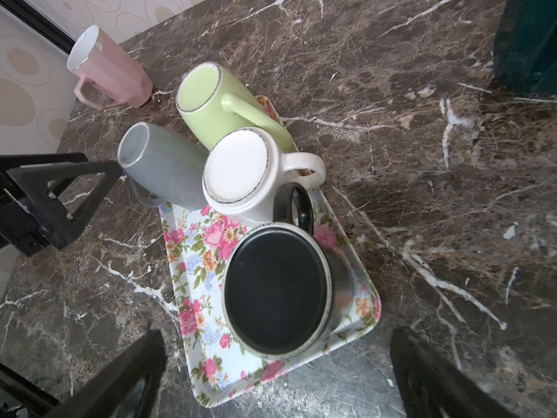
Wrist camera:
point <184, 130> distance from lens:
40 centimetres
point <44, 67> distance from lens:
63 centimetres
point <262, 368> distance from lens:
24 centimetres
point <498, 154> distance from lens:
20 centimetres
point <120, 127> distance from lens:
49 centimetres
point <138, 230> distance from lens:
38 centimetres
